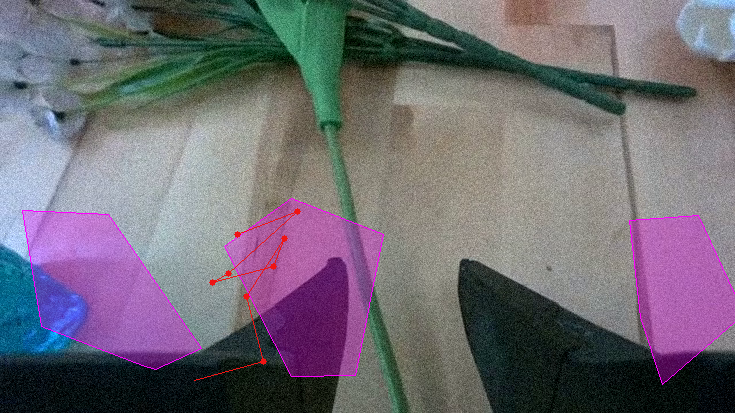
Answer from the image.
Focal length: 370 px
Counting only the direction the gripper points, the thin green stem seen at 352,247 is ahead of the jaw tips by 1.9 centimeters.
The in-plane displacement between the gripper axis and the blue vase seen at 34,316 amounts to 11.5 centimeters left and 1.5 centimeters down.
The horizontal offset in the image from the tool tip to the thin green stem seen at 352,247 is 1.7 centimeters left.
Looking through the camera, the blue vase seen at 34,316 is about 11.4 centimeters away.
